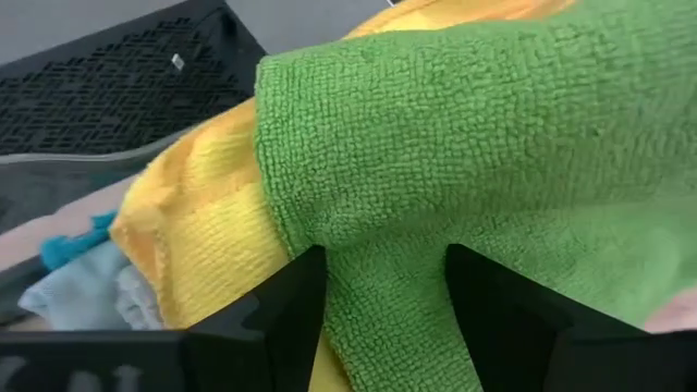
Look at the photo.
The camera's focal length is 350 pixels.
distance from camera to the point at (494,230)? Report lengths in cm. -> Estimated at 11cm.
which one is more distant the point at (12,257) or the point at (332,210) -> Farther: the point at (12,257)
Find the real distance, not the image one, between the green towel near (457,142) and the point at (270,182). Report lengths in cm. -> The distance is about 5cm.
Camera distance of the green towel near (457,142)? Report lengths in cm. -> The green towel near (457,142) sits about 9cm away.
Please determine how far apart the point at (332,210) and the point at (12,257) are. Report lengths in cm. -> Around 16cm.
